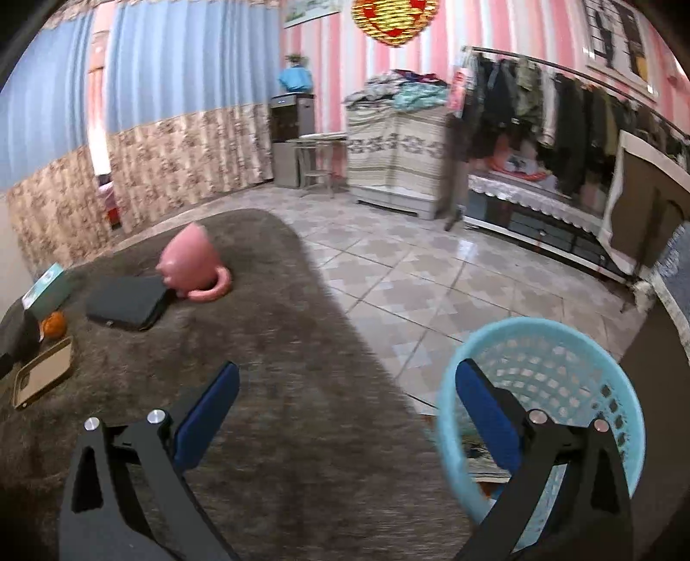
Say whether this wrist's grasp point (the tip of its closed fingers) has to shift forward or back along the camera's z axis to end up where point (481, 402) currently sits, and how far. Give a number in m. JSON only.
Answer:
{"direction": "back", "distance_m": 0.049}

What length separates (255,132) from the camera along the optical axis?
240.2cm

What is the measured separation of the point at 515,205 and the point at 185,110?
9.323 ft

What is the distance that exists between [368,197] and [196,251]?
75.02 inches

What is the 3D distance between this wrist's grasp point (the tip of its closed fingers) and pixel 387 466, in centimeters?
8.3

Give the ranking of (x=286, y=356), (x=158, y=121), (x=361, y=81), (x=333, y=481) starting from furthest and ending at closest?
(x=361, y=81)
(x=158, y=121)
(x=286, y=356)
(x=333, y=481)

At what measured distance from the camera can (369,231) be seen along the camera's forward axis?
1.68m

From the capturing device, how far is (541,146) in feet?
4.26

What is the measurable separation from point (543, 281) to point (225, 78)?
3.13m

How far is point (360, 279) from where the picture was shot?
1.23 metres

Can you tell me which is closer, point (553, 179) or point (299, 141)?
point (553, 179)

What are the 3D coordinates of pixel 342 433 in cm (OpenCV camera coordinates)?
(-0.3, 10.0, 15.8)

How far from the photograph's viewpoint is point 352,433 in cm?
15.8

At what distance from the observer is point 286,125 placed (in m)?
2.35

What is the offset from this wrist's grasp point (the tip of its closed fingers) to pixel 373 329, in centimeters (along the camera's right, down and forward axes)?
(9.8, 13.1, 83.0)

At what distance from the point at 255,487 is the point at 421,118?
6.254ft

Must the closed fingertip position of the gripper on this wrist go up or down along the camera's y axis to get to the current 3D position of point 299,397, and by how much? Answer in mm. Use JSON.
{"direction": "down", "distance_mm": 48}

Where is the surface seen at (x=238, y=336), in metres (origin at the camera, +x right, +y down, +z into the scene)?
(-0.101, 0.050, 0.231)

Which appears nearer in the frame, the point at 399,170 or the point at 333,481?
the point at 333,481

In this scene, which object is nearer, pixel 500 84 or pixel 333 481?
pixel 333 481

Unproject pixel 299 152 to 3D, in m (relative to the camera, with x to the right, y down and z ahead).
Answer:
(-0.466, -1.315, 2.410)

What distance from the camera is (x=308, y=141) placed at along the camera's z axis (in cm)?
225.8

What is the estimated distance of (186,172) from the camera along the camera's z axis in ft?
6.72

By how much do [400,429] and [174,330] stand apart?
23.4 cm

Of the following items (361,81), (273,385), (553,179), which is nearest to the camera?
(273,385)

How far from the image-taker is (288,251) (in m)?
0.38

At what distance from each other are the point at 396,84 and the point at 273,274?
6.387 feet
